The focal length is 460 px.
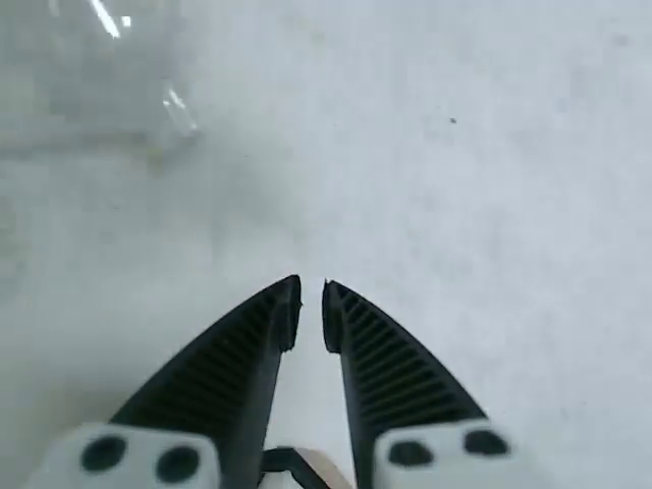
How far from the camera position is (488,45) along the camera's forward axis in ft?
0.503

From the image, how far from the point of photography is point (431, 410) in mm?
88

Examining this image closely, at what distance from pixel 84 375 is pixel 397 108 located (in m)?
0.161

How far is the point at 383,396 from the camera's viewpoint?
0.302 ft

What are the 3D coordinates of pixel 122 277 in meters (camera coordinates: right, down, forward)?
(-0.081, 0.012, 0.175)

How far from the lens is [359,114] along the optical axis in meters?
0.159

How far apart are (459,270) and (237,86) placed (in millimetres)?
106

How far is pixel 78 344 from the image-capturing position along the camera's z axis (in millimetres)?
182

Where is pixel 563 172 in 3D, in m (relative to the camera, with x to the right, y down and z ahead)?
(0.084, -0.027, 0.171)

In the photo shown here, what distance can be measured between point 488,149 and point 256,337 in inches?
4.29

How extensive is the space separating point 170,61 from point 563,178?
0.476ft

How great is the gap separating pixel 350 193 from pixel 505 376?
0.339ft

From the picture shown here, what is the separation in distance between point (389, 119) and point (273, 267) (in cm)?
6.9

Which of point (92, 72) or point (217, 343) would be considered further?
point (92, 72)

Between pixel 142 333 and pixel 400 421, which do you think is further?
pixel 142 333

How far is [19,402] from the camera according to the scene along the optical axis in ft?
0.620

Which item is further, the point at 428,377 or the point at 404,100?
the point at 404,100

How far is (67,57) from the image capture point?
0.151 meters

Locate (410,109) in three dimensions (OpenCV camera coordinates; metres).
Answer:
(0.026, -0.047, 0.159)

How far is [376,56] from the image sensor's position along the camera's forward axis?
15.3cm

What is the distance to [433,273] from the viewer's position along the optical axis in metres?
0.179
